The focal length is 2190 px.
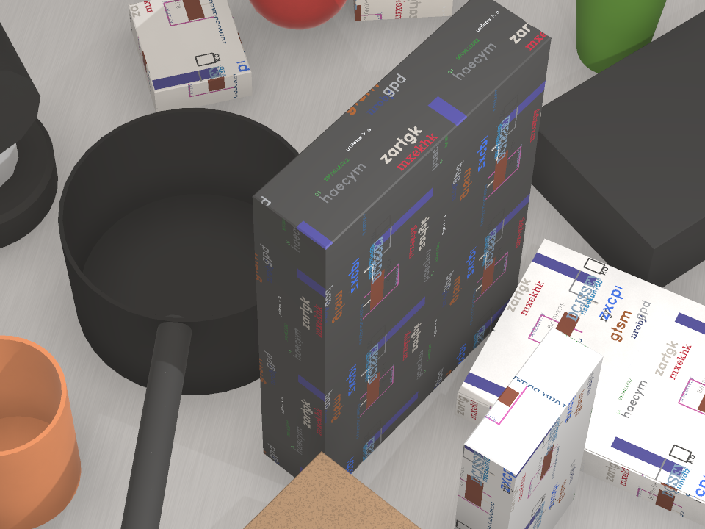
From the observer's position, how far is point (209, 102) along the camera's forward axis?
158.9cm

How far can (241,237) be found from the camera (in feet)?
4.992

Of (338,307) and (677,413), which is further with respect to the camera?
(677,413)

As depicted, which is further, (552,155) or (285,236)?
(552,155)

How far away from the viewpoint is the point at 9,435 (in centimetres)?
143.2

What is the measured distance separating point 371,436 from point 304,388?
113mm

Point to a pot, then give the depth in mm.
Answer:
[167,257], 1512 mm

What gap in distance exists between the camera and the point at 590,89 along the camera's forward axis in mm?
1523

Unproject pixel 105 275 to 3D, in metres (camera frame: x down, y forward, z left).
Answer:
(0.008, 1.502, 0.169)

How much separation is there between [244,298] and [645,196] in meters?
0.279

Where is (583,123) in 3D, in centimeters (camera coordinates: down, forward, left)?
(-9.7, 150.6, -15.9)

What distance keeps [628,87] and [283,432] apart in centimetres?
35.7

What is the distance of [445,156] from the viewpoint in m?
1.233

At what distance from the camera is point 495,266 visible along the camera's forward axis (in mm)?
1412

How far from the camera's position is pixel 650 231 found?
1456 mm

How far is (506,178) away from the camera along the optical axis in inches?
52.51

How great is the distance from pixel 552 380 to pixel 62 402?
303 mm
